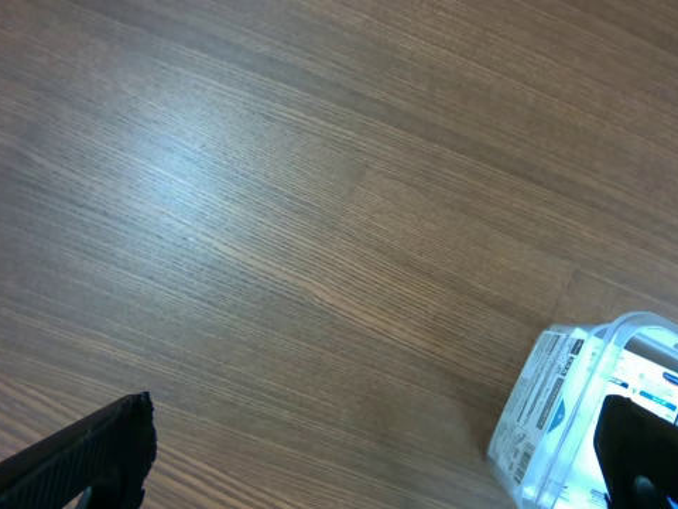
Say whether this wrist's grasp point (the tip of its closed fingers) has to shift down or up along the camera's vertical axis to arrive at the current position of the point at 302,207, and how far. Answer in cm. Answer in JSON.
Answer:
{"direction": "up", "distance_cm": 6.6}

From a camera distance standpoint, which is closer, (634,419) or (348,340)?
(634,419)

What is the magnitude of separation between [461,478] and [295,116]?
0.268 m

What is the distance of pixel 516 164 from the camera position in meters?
0.316

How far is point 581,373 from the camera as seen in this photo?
217 millimetres

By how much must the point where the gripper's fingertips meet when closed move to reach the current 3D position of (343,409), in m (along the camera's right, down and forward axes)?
(-0.004, 0.068, 0.206)

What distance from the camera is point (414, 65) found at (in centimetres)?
32.1

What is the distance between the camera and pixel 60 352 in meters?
0.302

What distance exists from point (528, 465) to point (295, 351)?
0.154 m

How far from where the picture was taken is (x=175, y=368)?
0.991 feet

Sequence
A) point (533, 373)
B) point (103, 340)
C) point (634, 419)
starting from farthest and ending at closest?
point (103, 340) > point (533, 373) > point (634, 419)

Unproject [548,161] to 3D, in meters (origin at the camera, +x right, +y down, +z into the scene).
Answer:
(0.151, -0.066, 0.316)

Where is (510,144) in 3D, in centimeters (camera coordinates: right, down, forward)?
(12.2, -7.8, 31.7)

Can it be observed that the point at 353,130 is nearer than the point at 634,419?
No

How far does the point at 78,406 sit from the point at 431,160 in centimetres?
27.8

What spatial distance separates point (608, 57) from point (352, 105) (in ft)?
0.643

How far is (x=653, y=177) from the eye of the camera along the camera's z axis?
1.039 feet

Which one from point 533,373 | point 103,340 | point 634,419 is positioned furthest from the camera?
point 103,340

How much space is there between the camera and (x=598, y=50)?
324 mm

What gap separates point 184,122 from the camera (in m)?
0.315

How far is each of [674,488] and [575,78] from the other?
1.075 ft

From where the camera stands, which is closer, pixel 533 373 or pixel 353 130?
pixel 533 373

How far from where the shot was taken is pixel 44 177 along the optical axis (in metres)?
0.310

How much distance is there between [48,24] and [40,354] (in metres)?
0.215

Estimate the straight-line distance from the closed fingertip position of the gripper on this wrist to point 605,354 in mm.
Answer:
164

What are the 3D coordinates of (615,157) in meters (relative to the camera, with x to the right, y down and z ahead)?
(0.202, -0.071, 0.318)

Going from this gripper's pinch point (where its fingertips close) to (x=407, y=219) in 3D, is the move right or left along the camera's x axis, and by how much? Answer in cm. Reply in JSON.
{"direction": "right", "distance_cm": 4.0}
